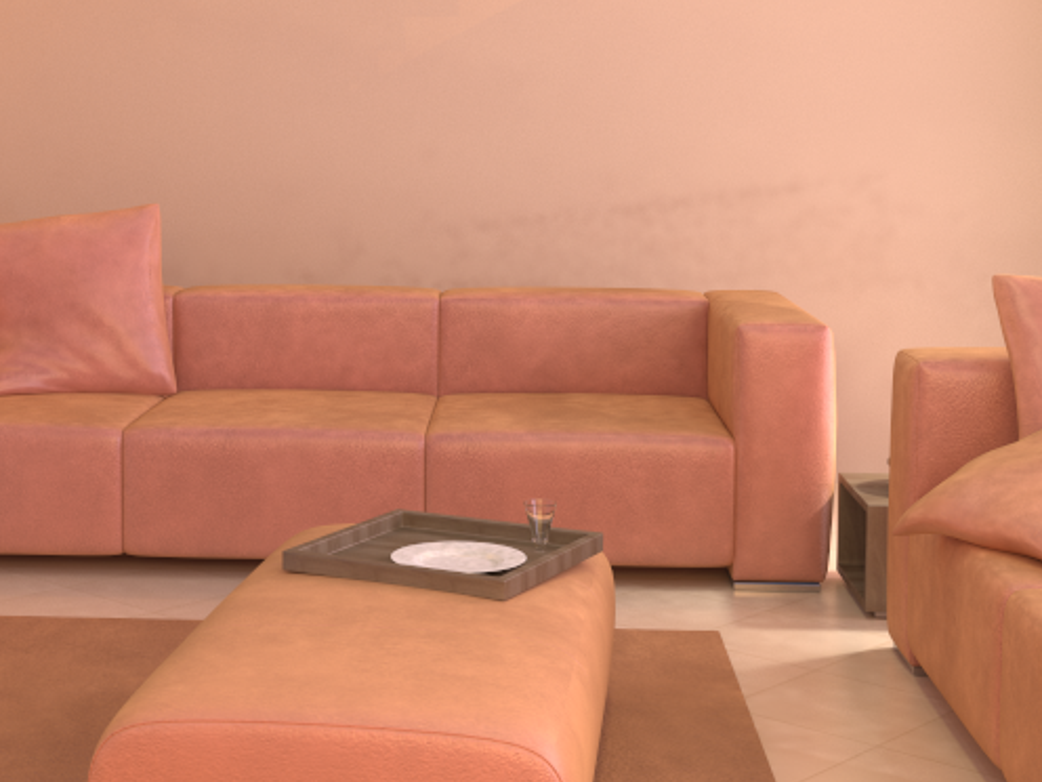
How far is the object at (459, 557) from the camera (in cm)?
329.7
